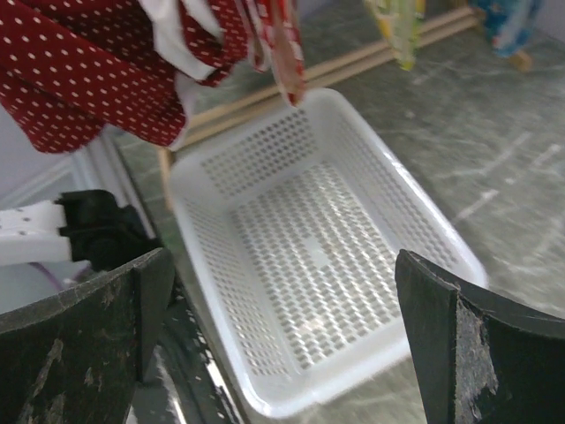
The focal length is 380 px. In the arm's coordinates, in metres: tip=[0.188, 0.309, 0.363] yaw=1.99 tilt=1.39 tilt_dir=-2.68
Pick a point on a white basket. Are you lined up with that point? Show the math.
White basket: at (186, 190)
Going straight down, the gripper lands at: (354, 371)
Gap right in the image: about -0.205 m
Gap up in the image: about 0.223 m
Image right, in the arm's axes = (cos(yaw), sin(yaw)) = (cos(1.99), sin(1.99)) = (-0.407, 0.913)
Image up, in the arm's axes = (-sin(yaw), cos(yaw)) = (-0.913, -0.407)
Move = gap right * image right + gap up * image up = -0.205 * (-0.407, 0.913) + 0.223 * (-0.913, -0.407) = (-0.120, -0.278) m
Goal = tip + move = (0.188, 0.309) + (-0.120, -0.278) = (0.068, 0.031) m
Distance to move = sqrt((-0.120)^2 + (-0.278)^2) = 0.303 m
Lined up (within 0.02 m)? 0.303 >= 0.02, so no
